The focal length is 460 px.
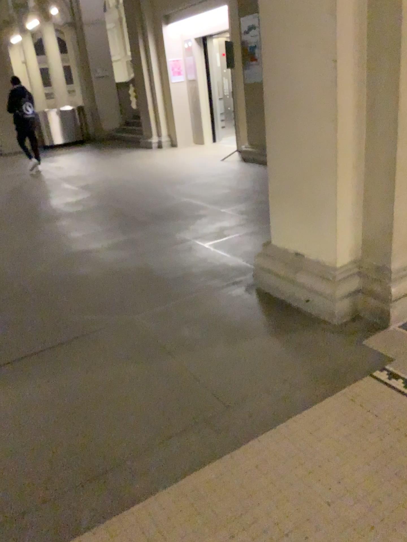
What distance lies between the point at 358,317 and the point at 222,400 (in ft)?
3.11

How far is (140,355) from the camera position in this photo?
7.80 feet

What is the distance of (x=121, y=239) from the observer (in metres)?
4.25

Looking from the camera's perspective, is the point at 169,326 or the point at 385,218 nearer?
the point at 385,218

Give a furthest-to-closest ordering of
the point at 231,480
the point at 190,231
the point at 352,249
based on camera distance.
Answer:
the point at 190,231 > the point at 352,249 > the point at 231,480

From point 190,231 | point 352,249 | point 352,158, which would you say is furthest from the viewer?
point 190,231

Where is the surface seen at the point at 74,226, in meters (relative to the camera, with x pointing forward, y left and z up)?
(4.81, 1.36, 0.41)

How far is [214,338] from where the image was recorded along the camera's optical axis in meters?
2.45

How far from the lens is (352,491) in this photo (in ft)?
4.78

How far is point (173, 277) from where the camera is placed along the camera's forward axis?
328 centimetres

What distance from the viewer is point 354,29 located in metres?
2.05

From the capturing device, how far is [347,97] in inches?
84.6

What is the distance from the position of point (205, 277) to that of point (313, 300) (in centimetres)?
92

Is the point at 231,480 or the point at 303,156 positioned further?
the point at 303,156

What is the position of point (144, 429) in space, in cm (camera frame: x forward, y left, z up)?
(185, 24, -67)

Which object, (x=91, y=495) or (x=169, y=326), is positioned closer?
(x=91, y=495)

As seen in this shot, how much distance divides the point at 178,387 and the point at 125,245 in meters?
2.18

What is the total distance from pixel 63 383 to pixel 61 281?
136 cm

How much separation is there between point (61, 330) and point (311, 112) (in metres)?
1.86

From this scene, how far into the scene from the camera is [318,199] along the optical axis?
2.40 m

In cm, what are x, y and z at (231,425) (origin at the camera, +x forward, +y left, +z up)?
(181, -11, -64)

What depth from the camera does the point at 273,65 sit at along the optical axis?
2406 millimetres

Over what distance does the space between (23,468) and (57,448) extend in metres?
0.14
